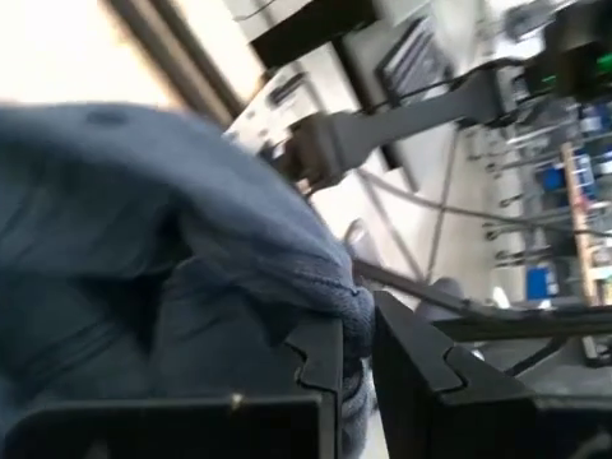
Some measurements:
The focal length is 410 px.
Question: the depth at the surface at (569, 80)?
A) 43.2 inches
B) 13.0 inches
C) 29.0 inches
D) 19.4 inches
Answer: B

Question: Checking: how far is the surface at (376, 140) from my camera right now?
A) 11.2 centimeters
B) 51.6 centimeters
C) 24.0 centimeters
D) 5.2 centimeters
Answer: B

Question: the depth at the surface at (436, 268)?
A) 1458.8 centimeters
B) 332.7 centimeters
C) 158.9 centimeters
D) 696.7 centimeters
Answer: B

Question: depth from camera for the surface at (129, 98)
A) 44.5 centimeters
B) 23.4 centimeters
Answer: A

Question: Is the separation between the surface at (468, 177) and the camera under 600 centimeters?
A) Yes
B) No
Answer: A

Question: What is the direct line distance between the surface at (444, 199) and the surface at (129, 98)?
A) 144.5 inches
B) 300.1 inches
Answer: A

